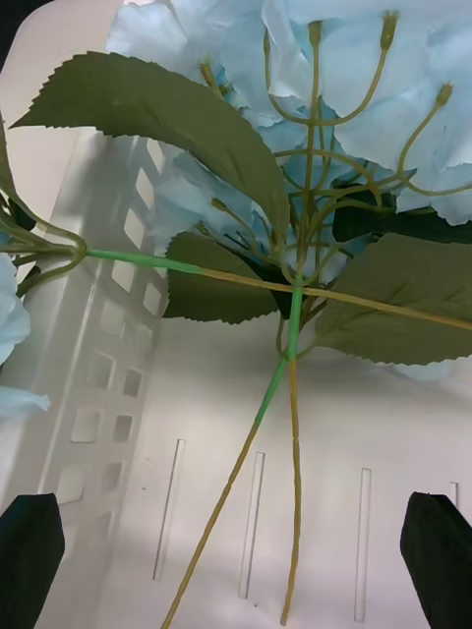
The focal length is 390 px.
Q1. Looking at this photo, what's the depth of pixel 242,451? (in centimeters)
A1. The depth is 22.5 cm.

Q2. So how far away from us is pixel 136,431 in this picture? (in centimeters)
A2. 23.2 cm or so.

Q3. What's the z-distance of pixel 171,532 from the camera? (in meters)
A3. Somewhere near 0.217 m.

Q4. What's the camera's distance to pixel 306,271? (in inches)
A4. 7.4 in, roughly.

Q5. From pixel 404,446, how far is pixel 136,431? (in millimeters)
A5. That's roughly 158 mm.

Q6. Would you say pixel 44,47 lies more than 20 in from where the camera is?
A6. No.

